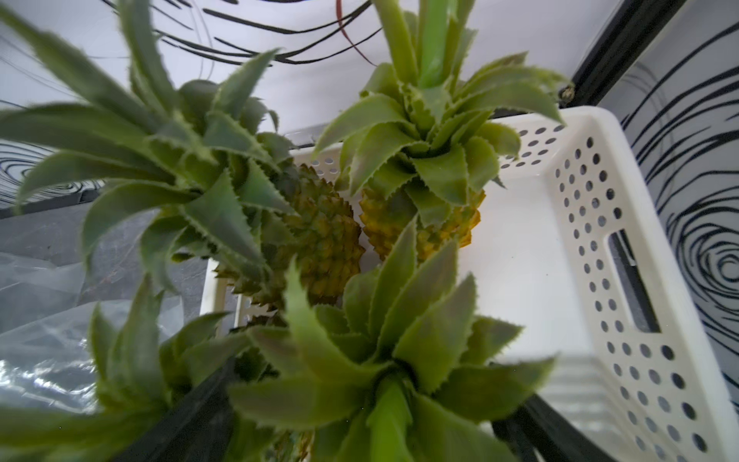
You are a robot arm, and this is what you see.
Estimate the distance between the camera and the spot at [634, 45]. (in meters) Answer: It's 0.251 m away.
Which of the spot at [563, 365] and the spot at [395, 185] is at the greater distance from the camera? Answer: The spot at [563, 365].
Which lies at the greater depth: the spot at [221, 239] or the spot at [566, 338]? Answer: I'd go with the spot at [566, 338].
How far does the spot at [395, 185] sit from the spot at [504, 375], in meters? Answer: Approximately 0.081 m.
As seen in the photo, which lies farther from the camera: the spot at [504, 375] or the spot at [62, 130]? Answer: The spot at [62, 130].
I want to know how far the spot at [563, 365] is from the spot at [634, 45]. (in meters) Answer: 0.293 m
